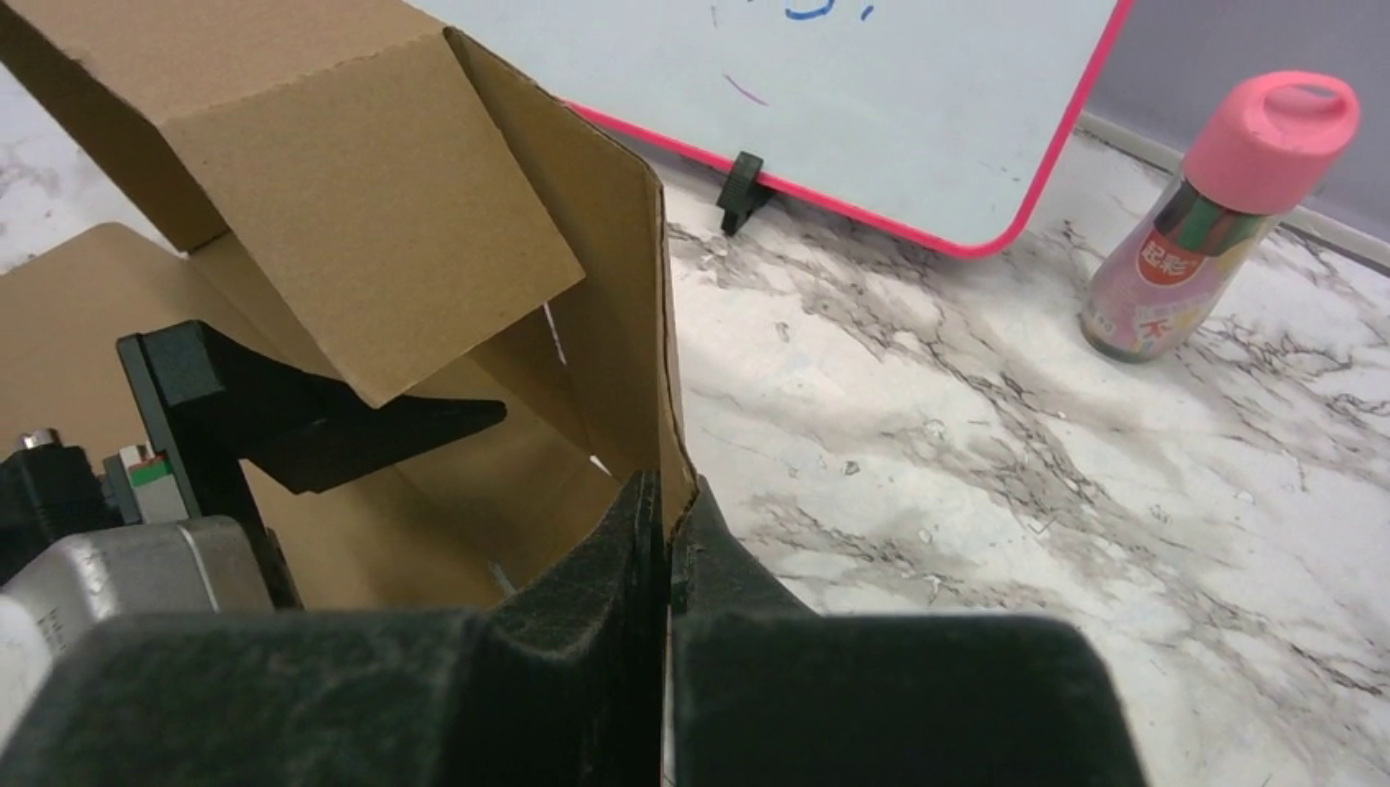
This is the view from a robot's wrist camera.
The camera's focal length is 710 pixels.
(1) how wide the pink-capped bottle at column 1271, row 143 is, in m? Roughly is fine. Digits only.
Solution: 0.04
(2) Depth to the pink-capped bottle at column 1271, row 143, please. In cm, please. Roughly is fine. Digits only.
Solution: 24
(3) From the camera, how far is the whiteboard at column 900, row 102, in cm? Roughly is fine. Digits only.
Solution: 34
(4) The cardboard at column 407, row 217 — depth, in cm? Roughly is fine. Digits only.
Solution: 14
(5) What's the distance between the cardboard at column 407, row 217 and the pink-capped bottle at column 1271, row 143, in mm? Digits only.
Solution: 281
